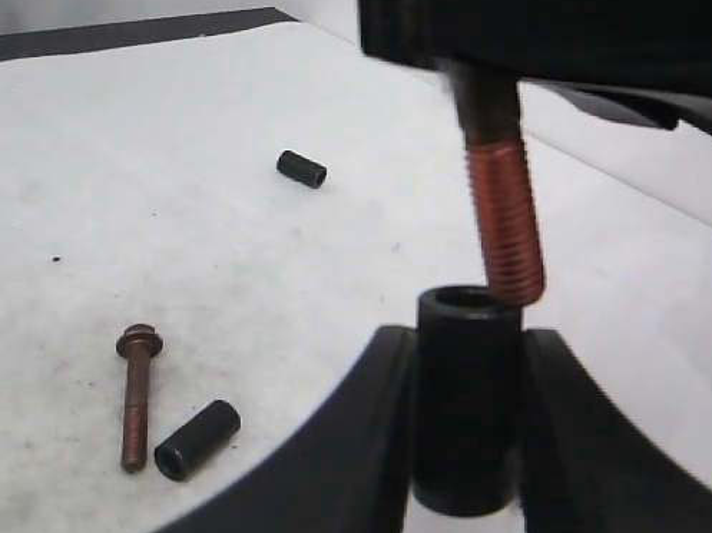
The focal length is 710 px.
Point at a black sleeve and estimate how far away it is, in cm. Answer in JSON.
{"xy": [469, 393], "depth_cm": 10.6}
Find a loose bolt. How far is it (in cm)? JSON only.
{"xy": [136, 393], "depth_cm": 31.2}
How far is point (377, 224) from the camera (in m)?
0.510
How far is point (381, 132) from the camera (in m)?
0.650
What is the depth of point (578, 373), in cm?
9.8
